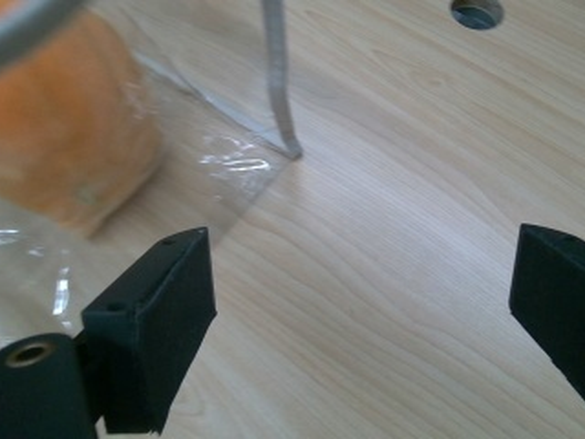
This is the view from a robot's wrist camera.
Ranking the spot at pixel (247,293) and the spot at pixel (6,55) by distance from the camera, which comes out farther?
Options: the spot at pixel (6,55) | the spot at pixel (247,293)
the spot at pixel (247,293)
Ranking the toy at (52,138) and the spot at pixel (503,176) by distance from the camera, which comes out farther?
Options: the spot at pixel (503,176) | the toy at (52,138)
the spot at pixel (503,176)
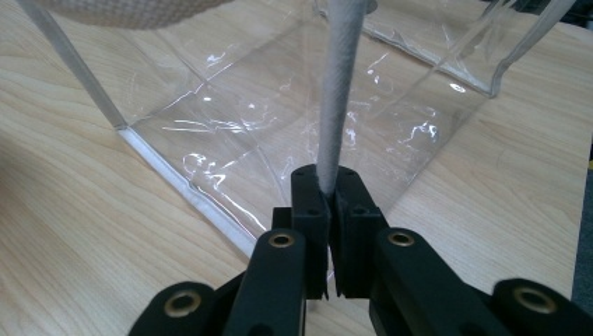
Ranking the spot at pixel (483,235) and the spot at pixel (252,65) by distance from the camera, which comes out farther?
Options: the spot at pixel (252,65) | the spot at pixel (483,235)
the spot at pixel (252,65)
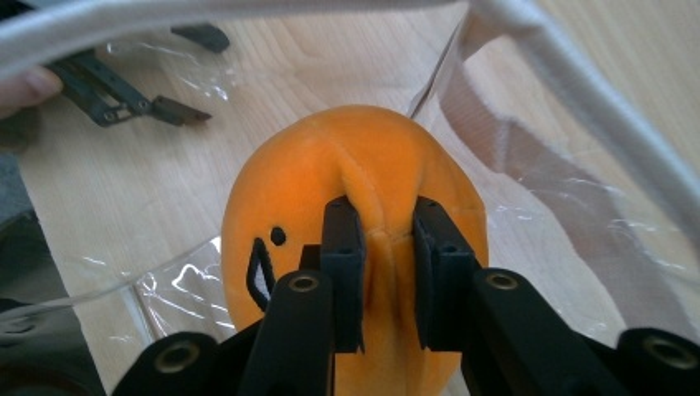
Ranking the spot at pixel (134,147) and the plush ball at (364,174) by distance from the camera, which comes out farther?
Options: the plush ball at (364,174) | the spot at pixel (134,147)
the spot at pixel (134,147)
